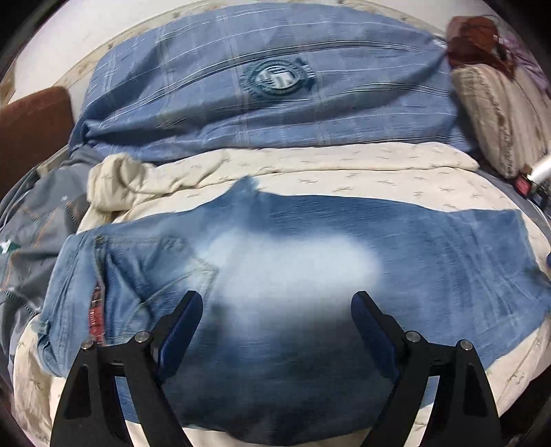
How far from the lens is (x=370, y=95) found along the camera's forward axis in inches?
13.44

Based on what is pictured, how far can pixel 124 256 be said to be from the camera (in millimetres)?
153

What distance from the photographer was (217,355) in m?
0.113

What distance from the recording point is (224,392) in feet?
0.309

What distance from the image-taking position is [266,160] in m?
0.355

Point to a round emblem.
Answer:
[276,79]

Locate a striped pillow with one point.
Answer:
(499, 113)

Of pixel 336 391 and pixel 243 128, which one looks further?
pixel 243 128

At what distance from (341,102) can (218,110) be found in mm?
247

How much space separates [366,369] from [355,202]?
0.152m

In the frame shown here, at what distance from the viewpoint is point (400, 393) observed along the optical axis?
0.044 metres

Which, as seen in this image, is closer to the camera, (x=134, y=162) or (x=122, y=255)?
(x=122, y=255)

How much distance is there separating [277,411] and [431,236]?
0.184 meters

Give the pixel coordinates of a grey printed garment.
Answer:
(31, 220)

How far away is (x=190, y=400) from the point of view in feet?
0.286

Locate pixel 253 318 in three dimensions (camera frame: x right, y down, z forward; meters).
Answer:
(-0.014, 0.054, 0.133)

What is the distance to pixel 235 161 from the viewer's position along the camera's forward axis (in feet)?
1.212

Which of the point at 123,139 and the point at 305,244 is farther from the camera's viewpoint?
the point at 123,139

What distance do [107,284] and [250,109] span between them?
373 mm

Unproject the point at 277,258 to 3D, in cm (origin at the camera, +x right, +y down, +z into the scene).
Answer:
(0.2, 1.7, 17.0)
